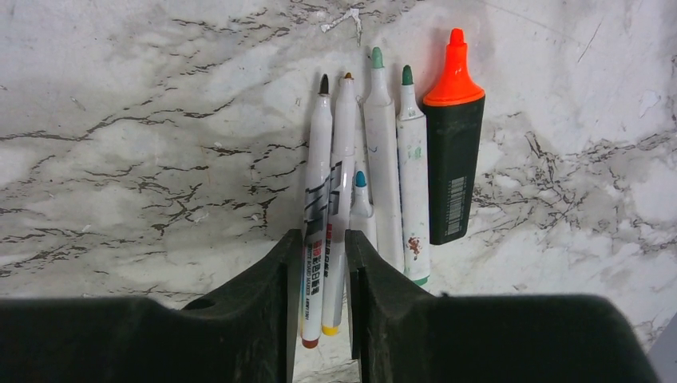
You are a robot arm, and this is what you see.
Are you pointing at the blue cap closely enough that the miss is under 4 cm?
yes
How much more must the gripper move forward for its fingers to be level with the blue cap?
approx. 1.7 cm
